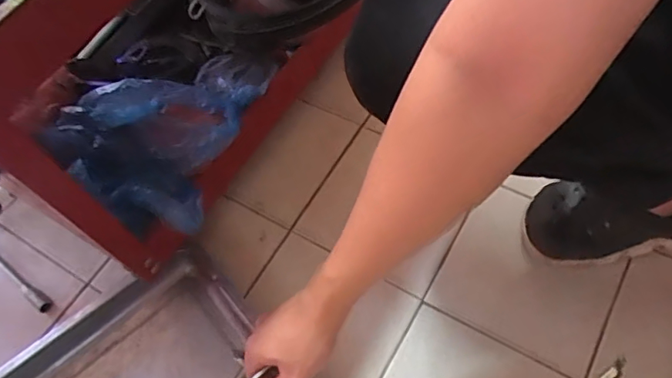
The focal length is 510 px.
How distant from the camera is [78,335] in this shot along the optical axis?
0.62m

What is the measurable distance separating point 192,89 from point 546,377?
1.767 feet

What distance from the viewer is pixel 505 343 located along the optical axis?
61.2 cm

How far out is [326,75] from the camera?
0.76 metres

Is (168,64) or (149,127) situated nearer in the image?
(149,127)

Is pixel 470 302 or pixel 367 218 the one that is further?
pixel 470 302

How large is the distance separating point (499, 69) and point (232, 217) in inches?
19.70

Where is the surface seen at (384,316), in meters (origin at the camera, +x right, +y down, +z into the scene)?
(0.059, 0.157, 0.630)

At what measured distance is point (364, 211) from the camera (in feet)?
1.17

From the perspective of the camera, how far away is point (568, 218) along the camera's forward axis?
624 millimetres

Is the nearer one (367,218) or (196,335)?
(367,218)

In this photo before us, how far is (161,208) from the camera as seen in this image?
549 mm

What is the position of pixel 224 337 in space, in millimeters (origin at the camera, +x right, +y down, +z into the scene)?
(-136, 182, 628)

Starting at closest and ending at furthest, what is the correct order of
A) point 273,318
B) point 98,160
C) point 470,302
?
point 273,318 → point 98,160 → point 470,302

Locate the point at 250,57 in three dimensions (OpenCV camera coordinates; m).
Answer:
(-0.122, -0.186, 0.726)

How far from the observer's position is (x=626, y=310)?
0.61m

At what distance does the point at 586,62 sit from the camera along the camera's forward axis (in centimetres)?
26.1

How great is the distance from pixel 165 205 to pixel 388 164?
0.31 metres

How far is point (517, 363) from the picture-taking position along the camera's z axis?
0.60m

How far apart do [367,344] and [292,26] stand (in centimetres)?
41.6

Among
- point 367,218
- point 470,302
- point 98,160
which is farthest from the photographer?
point 470,302

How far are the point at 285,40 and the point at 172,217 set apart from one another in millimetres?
292

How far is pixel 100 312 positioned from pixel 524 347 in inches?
20.05
